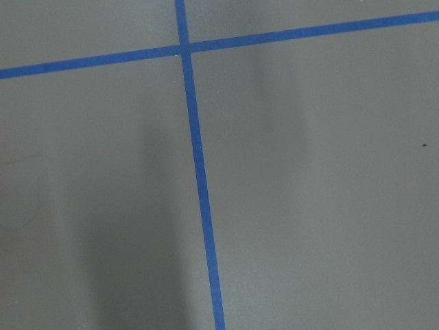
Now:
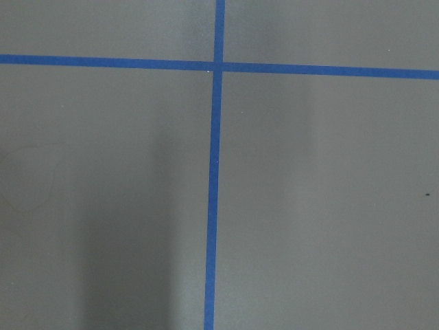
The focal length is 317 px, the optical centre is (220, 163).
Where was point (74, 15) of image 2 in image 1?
[30, 21]
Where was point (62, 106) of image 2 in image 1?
[33, 116]
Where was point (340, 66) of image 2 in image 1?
[312, 26]
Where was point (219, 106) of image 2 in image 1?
[193, 89]
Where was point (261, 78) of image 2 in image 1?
[232, 52]
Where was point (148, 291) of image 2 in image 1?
[152, 290]
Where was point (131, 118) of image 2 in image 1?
[105, 117]
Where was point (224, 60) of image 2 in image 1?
[191, 41]
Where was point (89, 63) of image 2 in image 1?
[53, 68]
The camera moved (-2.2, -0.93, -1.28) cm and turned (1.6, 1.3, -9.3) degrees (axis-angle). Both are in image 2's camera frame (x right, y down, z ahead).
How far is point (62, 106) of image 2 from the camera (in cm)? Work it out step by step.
Match in image 1: (33, 116)
Lens distortion: small
Corrected for the turn = (33, 116) rotated by (-1.6, -1.3, 9.3) degrees = (34, 94)
Parallax in x = 34 - 62 = -28 px
Pixels from centre = 34 - 220 = -186 px
Depth = (focal length · move right - pixels from centre · move ahead) / parallax = (317 · (-2.2) - (-186) · (-1.28)) / (-28) = (-697.4 - 238.08) / (-28) = -935.48 / (-28) = 33.4 cm
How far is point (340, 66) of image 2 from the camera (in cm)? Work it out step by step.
Match in image 1: (312, 26)
Lens distortion: small
Corrected for the turn = (312, 26) rotated by (-1.6, -1.3, 9.3) degrees = (323, 53)
Parallax in x = 323 - 340 = -17 px
Pixels from centre = 323 - 220 = 103 px
Depth = (focal length · move right - pixels from centre · move ahead) / parallax = (317 · (-2.2) - 103 · (-1.28)) / (-17) = (-697.4 - (-131.84)) / (-17) = -565.56 / (-17) = 33.3 cm
